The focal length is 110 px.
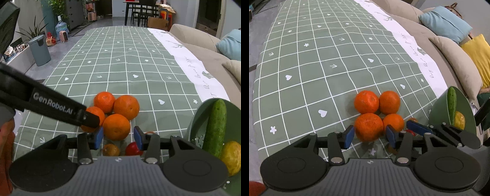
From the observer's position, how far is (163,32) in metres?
0.700

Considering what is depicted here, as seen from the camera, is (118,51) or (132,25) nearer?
(118,51)

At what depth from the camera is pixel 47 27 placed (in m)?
1.700

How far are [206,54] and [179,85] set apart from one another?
45.3cm

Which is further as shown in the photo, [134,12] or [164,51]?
[134,12]

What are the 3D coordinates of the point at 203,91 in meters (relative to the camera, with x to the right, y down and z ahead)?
(0.247, -0.029, 0.264)

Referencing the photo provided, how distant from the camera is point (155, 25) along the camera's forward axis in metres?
1.939

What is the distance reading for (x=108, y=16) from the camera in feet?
13.519

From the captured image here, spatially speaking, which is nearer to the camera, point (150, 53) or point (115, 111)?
point (115, 111)

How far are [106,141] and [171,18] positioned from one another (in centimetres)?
297.4

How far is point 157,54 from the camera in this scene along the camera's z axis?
40.7 cm

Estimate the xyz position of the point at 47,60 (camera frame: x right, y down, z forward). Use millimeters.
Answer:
(-1000, -580, 1268)

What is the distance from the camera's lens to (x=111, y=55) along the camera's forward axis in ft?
1.283

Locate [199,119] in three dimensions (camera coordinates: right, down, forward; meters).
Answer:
(0.135, 0.030, 0.152)

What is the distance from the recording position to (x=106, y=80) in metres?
0.291

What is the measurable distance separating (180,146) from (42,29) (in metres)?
2.051

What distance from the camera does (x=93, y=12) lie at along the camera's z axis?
326.0 cm

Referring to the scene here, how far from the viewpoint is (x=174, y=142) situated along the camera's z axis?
2.86 inches

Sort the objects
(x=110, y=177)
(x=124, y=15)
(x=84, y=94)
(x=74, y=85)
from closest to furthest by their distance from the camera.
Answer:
1. (x=110, y=177)
2. (x=84, y=94)
3. (x=74, y=85)
4. (x=124, y=15)

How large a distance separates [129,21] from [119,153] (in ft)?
13.059

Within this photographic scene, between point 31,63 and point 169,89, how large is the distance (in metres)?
1.874

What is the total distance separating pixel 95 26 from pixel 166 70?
3186 millimetres

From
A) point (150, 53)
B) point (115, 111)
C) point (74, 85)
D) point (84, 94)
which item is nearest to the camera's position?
point (115, 111)
